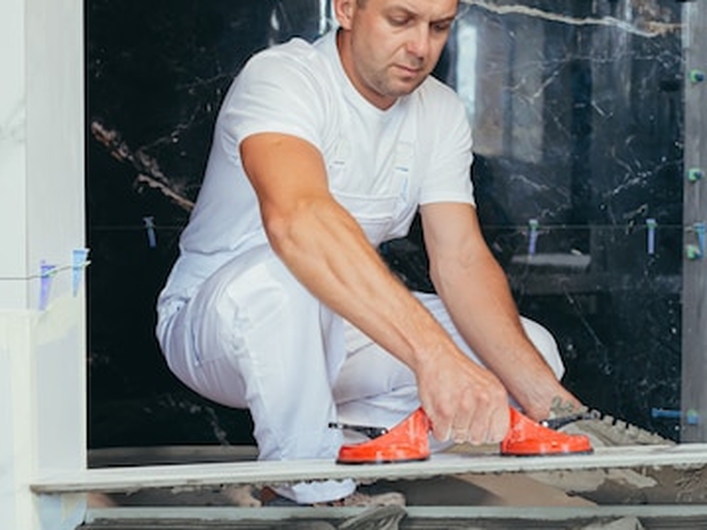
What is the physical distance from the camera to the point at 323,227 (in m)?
2.41

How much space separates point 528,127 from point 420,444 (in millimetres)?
1613

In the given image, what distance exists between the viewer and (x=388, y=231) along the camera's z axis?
312 cm

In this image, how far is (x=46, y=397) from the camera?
2.10m

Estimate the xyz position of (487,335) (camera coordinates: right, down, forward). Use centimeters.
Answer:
(25, 13, 294)

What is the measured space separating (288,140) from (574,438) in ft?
2.52

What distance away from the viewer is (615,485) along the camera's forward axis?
2.88 meters

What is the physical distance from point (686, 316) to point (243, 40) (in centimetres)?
121

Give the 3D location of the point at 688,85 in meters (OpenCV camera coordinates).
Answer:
(0.78, -0.42, 3.63)

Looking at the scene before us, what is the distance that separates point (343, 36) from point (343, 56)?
38 mm

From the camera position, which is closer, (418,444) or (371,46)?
(418,444)

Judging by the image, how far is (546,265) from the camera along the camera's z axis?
3705mm

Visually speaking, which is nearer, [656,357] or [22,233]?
[22,233]

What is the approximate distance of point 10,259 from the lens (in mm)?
2014

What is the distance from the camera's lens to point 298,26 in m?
3.63

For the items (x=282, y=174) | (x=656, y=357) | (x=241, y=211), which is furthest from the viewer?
(x=656, y=357)

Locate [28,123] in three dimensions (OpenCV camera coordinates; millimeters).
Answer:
(-408, -178, 2018)

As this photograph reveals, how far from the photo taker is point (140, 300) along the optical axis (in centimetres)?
372

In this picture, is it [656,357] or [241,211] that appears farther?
[656,357]

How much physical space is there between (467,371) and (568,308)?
61.6 inches

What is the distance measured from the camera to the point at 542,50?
3640 mm

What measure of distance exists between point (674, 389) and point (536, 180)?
603mm

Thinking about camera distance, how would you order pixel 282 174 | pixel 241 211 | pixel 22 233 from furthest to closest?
1. pixel 241 211
2. pixel 282 174
3. pixel 22 233
